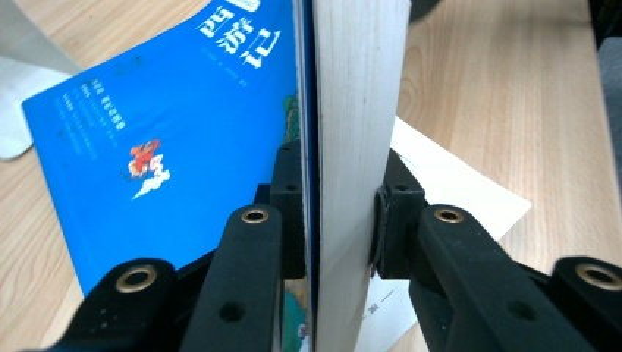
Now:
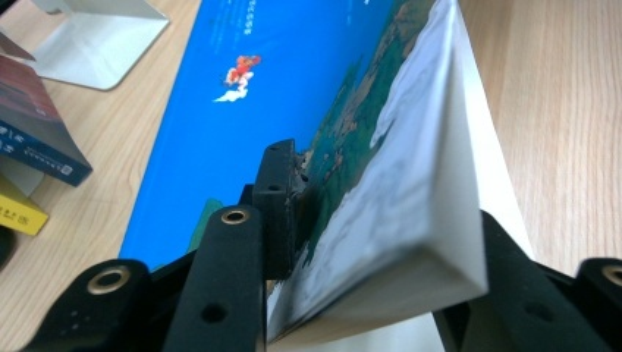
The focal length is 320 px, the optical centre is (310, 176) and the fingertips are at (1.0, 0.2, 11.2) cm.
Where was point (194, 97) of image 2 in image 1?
[98, 202]
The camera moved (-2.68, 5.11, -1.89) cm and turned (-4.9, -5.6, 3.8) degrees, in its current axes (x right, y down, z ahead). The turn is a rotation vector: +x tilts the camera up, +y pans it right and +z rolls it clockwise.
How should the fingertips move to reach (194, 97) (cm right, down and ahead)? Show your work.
Match in image 1: (98, 202)
Lens distortion: small
Without the rotation = (98, 202) rotated by (4.9, 5.6, -3.8) degrees = (142, 186)
Shift in y = 186 − 97 = 89 px
Pixels from centre = 186 − 176 = 10 px
Depth = (focal length × move down − pixels from centre × move ahead) / shift = (320 × 5.11 − 10 × (-1.89)) / 89 = (1635.2 − (-18.9)) / 89 = 1654.1 / 89 = 18.6 cm
Right of the camera = (x − centre x) × depth / focal length = (194 − 310) × 18.6 / 320 = -6.7 cm
Down from the camera = (y − centre y) × depth / focal length = (97 − 176) × 18.6 / 320 = -4.6 cm
Offset = (right, down, depth) − fingertips = (-6.7, -4.6, 18.6) − (1.0, 0.2, 11.2) = (-7.7, -4.8, 7.4) cm
If I closed now, would that point be between the fingertips? no
